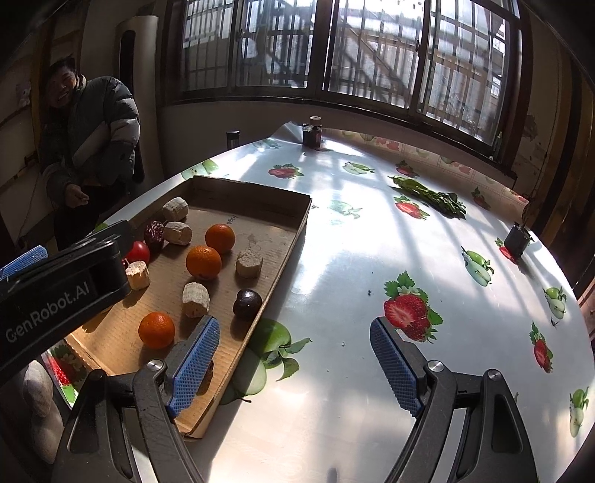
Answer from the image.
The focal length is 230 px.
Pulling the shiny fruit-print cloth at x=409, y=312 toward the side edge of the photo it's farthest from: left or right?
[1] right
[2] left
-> [2] left
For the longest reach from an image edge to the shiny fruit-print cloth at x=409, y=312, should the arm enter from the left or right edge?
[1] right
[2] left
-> [2] left
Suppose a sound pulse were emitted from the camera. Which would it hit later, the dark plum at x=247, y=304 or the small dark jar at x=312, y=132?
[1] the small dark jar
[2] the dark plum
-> [1] the small dark jar
